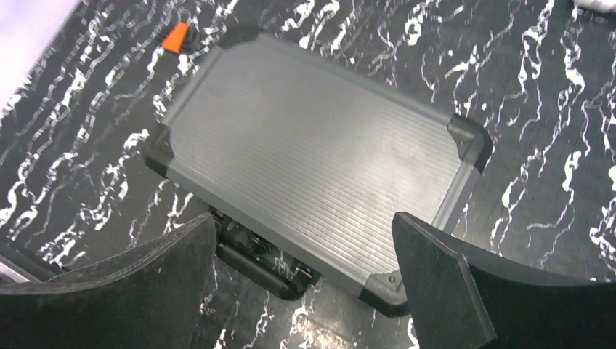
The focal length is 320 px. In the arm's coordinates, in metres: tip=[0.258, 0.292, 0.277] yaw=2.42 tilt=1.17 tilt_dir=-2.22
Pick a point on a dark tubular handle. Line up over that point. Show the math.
Dark tubular handle: pixel (285, 289)
Spot straight below the gripper: (330, 245)
Gap right in the picture: about -0.059 m
Gap up in the picture: about -0.043 m
Picture right, in the arm's axes = (cos(yaw), sin(yaw)) = (cos(2.42), sin(2.42)) = (-0.751, 0.661)
Picture up, in the arm's axes = (-sin(yaw), cos(yaw)) = (-0.661, -0.751)
Move = gap right * picture right + gap up * picture up = -0.059 * (-0.751, 0.661) + (-0.043) * (-0.661, -0.751) = (0.073, -0.007) m
Goal = tip + move = (0.258, 0.292) + (0.073, -0.007) = (0.331, 0.285) m
Distance to move = sqrt(0.073^2 + (-0.007)^2) = 0.073 m
Lined up to begin with (within 0.02 m)? 0.073 >= 0.02, so no
